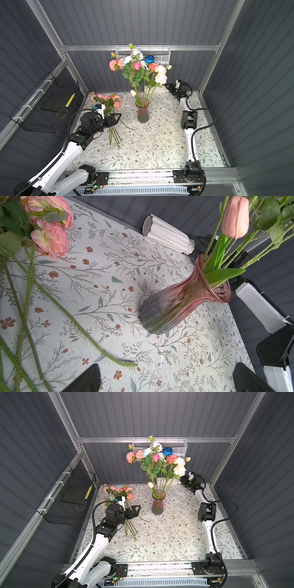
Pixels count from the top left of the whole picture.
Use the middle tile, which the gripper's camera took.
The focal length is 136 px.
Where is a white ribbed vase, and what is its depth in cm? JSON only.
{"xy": [168, 234], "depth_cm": 53.3}
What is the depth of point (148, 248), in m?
0.519
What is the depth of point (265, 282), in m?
0.706
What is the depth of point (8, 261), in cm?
24.1
